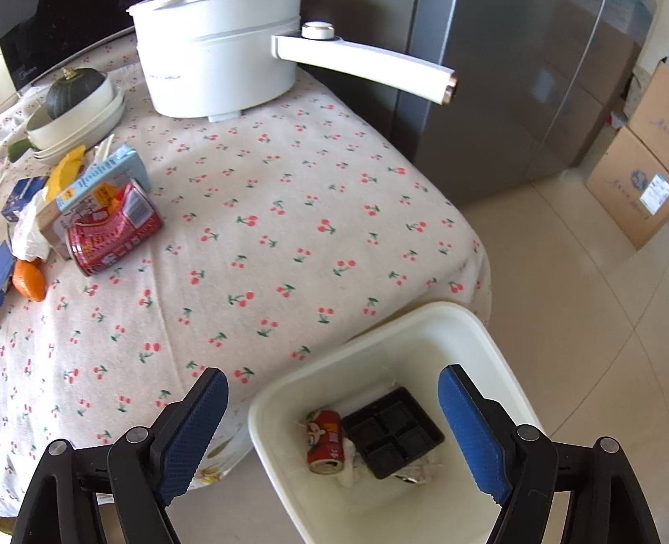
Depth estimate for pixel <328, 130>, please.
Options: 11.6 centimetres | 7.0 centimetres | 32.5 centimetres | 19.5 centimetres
32.5 centimetres
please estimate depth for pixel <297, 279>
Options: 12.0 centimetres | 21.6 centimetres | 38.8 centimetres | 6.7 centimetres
21.6 centimetres
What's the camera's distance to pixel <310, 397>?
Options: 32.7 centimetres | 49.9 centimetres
32.7 centimetres
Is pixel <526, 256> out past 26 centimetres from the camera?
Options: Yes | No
Yes
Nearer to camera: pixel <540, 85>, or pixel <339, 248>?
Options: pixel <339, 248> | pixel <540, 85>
pixel <339, 248>
